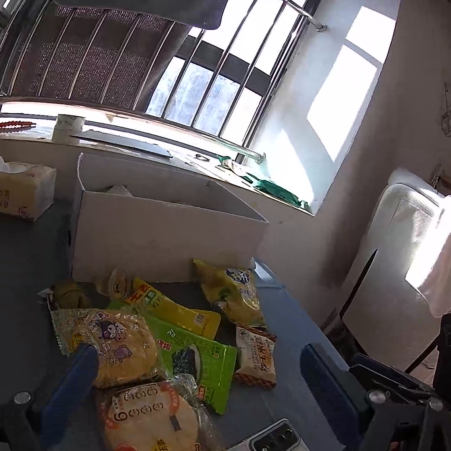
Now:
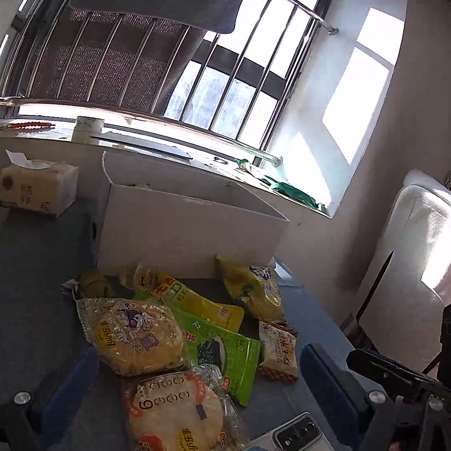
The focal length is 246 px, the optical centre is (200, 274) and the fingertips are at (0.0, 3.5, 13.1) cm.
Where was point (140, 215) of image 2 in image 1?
[114, 221]
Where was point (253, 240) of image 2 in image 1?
[231, 243]
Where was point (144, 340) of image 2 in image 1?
[117, 351]
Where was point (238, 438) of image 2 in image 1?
[214, 447]
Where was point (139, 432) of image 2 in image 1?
[115, 444]
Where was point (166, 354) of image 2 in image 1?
[140, 365]
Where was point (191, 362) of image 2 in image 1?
[166, 372]
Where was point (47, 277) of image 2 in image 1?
[24, 284]
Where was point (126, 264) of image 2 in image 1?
[102, 268]
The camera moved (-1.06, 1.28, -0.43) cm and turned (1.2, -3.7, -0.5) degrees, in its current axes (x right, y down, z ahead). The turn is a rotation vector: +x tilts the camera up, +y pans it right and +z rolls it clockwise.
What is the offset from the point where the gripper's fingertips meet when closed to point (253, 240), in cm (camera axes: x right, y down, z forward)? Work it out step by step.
Match in image 1: (231, 243)
Lens distortion: small
Without the rotation = (231, 243) rotated by (-1.2, 3.7, 0.5) degrees = (247, 248)
Disparity in y = 248 - 240 = 8 px, too small to triangulate
Depth by eye ≈ 36.4 cm
Right of the camera = (x - centre x) × depth / focal length = (253 - 200) × 36.4 / 246 = 7.8 cm
Down from the camera = (y - centre y) × depth / focal length = (240 - 274) × 36.4 / 246 = -5.0 cm
Offset = (right, down, depth) - fingertips = (7.8, -5.0, 36.4) - (0.0, 3.5, 13.1) = (7.8, -8.5, 23.3) cm
Between the fingers? no
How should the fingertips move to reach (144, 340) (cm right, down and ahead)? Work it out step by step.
Match in image 1: (117, 351)
Lens distortion: too large to triangulate
Depth by eye ≈ 19.6 cm
Right of the camera ≈ -4.7 cm
Down from the camera ≈ 5.5 cm
Offset = (right, down, depth) - fingertips = (-4.7, 5.5, 19.6) - (0.0, 3.5, 13.1) = (-4.7, 2.0, 6.5) cm
Between the fingers? no
